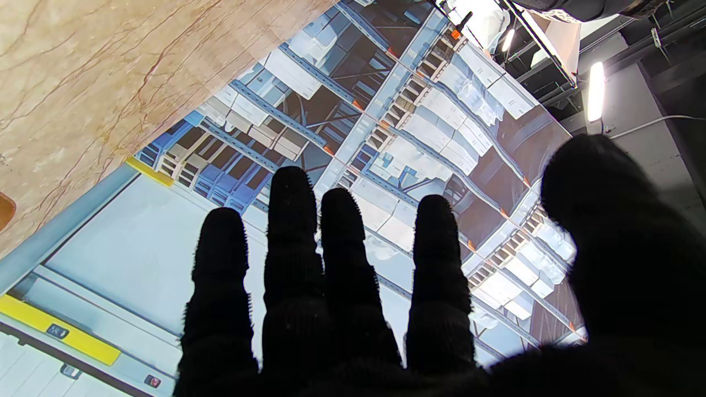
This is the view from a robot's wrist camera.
Q: Find the distance between the spot at (517, 339) and the camera.
[A] 95.5 centimeters
[B] 62.2 centimeters
A: B
Q: Distance of the spot at (12, 272) from camera < 20 centimeters?
[A] Yes
[B] No
A: B
Q: From where the camera stands, is the spot at (530, 256) or the spot at (638, 91) closer?
[A] the spot at (530, 256)
[B] the spot at (638, 91)
A: A
